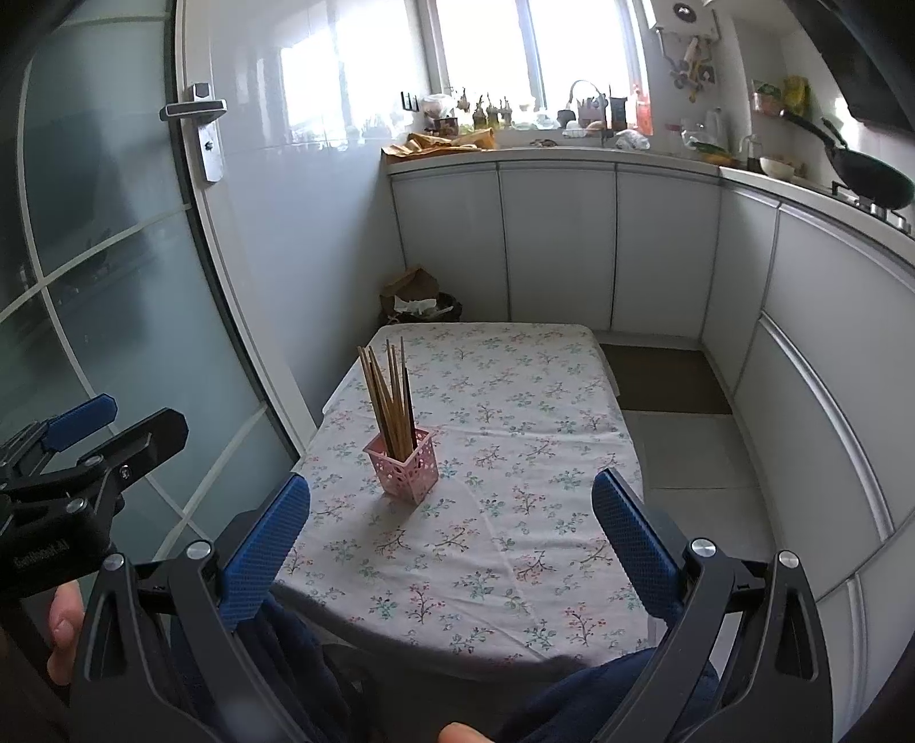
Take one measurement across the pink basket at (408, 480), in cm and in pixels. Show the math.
True size ~ 9.3 cm
Edge pixels: (376, 473), (436, 463)
Apparent size = sqrt((436 - 376)**2 + (473 - 463)**2) = 61 px
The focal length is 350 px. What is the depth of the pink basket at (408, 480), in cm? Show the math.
Depth = focal length * true size / apparent size = 350 * 9.3 / 61 = 53.4 cm
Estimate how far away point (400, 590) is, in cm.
40.1
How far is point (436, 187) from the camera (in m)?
1.124
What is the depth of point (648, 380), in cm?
113.7
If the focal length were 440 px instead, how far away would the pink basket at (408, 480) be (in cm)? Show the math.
Depth = focal length * true size / apparent size = 440 * 9.3 / 61 = 67.1 cm
